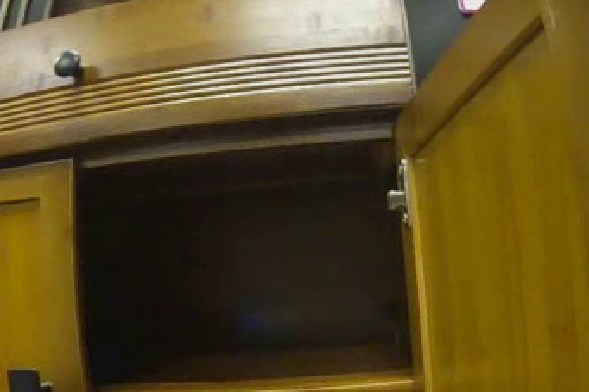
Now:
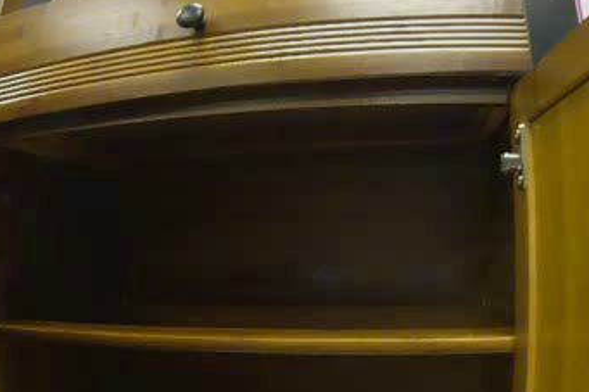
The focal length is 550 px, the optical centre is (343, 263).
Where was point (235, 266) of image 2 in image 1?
[143, 313]
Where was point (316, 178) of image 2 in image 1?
[219, 219]
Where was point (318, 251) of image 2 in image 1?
[225, 293]
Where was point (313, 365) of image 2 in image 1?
out of view
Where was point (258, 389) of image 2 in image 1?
out of view
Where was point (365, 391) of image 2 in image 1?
out of view
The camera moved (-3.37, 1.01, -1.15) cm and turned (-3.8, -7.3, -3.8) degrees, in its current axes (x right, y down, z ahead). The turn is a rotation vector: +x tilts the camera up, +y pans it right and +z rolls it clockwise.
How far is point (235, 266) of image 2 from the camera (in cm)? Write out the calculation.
Match in image 1: (143, 313)
Lens distortion: too large to triangulate
Depth by eye: about 80.9 cm
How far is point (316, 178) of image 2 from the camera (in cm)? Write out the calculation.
Match in image 1: (219, 219)
Lens distortion: too large to triangulate
Depth by eye: about 80.5 cm
